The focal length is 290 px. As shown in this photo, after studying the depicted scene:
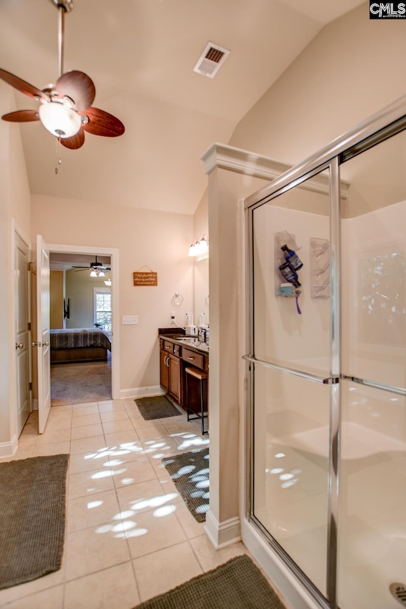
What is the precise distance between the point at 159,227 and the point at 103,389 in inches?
107

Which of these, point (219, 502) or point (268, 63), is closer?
point (219, 502)

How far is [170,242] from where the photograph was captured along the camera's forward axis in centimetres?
452

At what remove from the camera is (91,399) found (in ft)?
13.7

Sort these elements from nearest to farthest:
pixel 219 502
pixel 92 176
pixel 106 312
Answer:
pixel 219 502 < pixel 92 176 < pixel 106 312

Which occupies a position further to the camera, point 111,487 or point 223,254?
point 111,487

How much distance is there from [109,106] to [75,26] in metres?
0.72

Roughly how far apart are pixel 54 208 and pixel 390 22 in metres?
3.76

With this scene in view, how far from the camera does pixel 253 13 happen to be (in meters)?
2.14

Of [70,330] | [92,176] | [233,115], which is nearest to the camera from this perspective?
[233,115]

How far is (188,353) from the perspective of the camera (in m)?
3.31

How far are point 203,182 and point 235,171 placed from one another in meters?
2.51

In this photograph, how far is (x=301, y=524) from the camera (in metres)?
1.65

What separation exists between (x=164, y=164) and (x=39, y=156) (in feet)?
4.69

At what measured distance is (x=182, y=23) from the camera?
219 cm

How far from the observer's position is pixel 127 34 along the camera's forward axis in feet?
7.40

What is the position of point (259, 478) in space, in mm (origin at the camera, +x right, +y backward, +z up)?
(338, -1737, -1036)

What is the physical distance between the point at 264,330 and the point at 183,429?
6.41ft

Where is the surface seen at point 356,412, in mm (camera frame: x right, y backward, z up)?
(1070, -2039, -755)

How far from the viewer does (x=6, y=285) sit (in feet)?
8.66

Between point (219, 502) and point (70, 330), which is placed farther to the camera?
point (70, 330)

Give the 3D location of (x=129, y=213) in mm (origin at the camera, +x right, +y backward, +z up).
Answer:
(-1076, -4254, 1326)

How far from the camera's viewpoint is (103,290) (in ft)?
33.4
